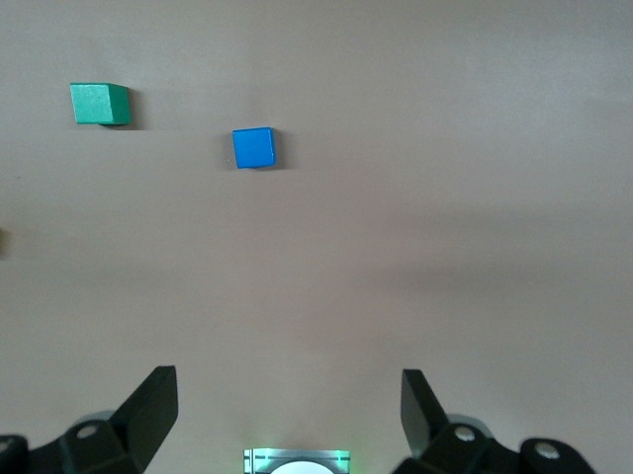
1. How far should the fingers shift up or down, in the wrist frame, to be in line with the blue block @ 253,143? Tell me briefly.
A correction of 14.4 centimetres up.
2. The blue block @ 253,143 is to the right of the end effector, true? (yes/no)
No.
3. gripper pushed 20 centimetres where it points... still short of the blue block @ 253,143? (yes/no)
Yes.
